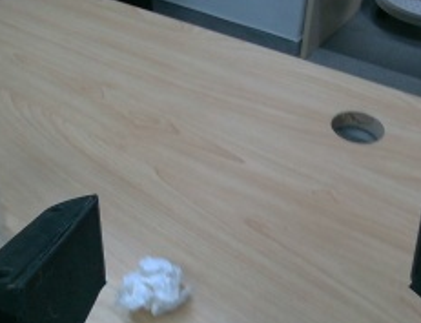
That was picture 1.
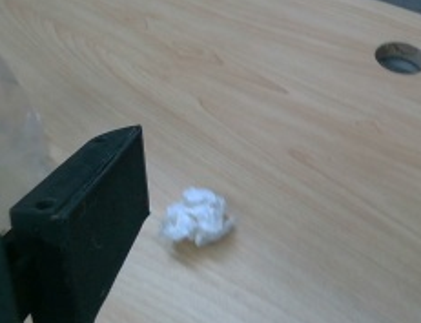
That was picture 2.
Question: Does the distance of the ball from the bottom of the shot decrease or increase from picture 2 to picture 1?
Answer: Decrease.

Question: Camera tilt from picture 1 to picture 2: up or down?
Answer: Down.

